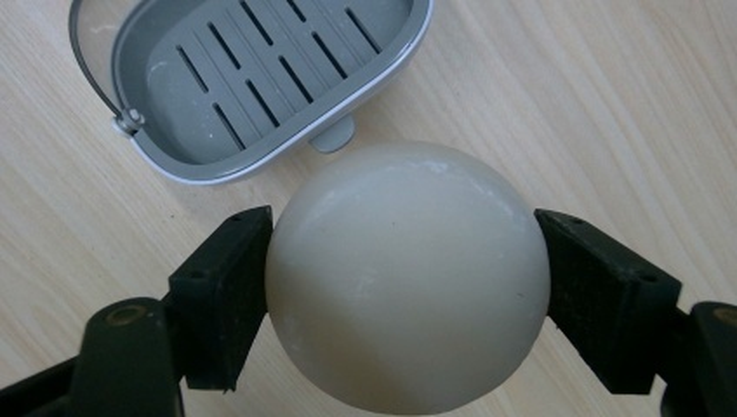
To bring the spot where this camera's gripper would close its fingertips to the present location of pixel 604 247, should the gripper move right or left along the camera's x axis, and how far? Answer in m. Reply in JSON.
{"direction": "right", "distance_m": 0.038}

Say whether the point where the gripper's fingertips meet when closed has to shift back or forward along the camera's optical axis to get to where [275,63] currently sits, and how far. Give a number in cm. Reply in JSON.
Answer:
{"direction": "forward", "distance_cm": 3.9}

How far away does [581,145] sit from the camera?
0.20 meters

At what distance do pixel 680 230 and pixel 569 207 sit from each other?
6.7 cm

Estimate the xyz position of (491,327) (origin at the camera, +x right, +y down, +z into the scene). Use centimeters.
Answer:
(2.5, 2.4, 7.5)

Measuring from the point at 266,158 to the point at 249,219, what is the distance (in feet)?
0.14

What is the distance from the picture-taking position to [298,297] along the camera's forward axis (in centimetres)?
7.7

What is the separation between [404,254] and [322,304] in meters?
0.02

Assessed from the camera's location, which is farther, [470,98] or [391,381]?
[470,98]

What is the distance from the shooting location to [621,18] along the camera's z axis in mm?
193

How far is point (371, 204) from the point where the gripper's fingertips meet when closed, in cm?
4.1

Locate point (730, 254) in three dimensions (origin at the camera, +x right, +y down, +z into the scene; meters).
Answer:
(0.206, 0.026, 0.213)

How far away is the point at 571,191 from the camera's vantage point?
7.99 inches

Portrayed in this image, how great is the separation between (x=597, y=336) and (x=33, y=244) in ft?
0.82

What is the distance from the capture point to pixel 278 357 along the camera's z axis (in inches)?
8.27

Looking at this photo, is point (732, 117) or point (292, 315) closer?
point (292, 315)

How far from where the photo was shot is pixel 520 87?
0.638 feet

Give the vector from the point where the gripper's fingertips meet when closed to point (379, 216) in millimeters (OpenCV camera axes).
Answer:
(-7, -5, -40)

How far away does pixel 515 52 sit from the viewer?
0.19m

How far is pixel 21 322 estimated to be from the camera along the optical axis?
0.20 metres

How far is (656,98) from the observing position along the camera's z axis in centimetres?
19.9

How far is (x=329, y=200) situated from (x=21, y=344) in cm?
23.3

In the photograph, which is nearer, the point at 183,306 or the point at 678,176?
the point at 183,306

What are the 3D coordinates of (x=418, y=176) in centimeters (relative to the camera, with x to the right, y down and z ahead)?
(1.0, -0.6, 7.4)
